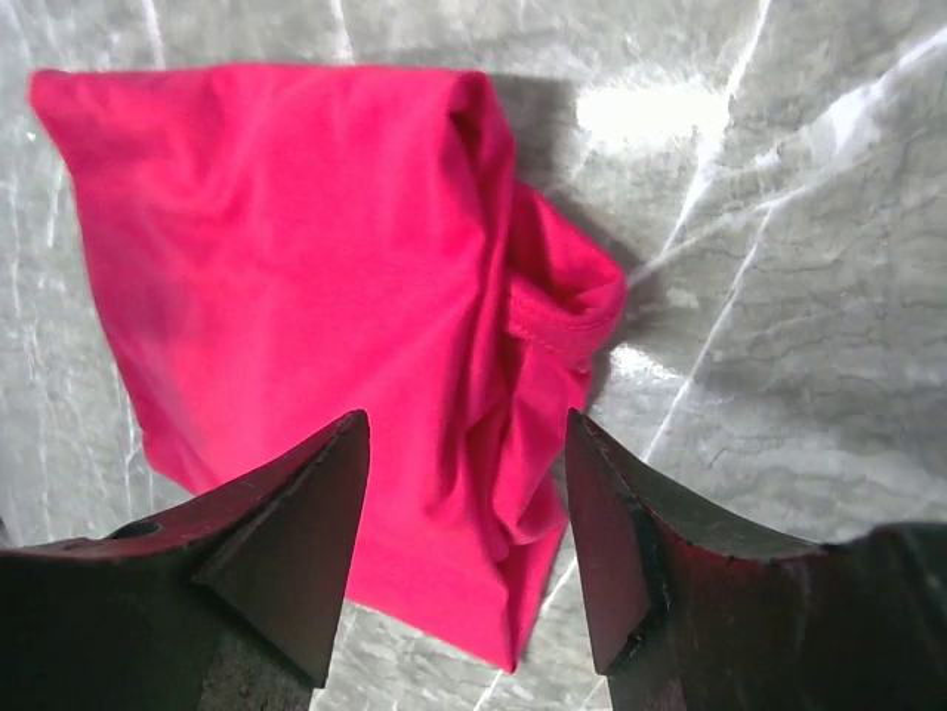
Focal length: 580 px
What direction, left or right, puts the gripper in line with the red cloth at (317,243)?
Left.
How far forward of the tool tip is the red cloth, along the tool axis in mm?
About 79 millimetres.
